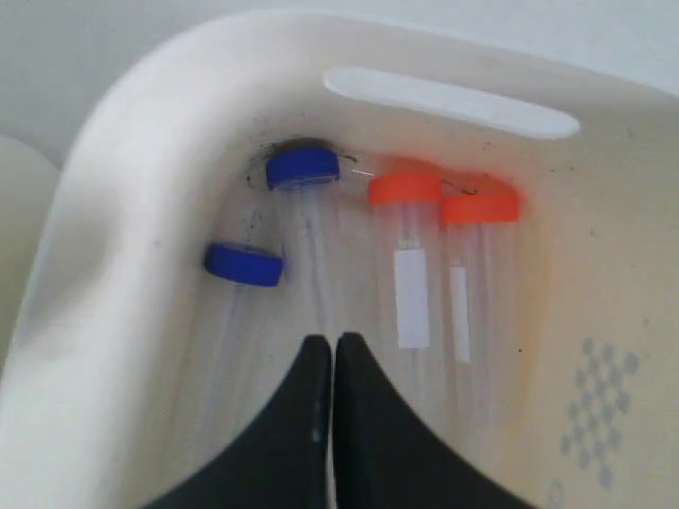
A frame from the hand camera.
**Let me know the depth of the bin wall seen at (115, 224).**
About 0.143 m.

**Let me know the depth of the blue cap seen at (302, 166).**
About 0.228 m.

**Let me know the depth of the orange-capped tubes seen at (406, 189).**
About 0.239 m.

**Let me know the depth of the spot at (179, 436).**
About 0.259 m.

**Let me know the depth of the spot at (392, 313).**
About 0.259 m.

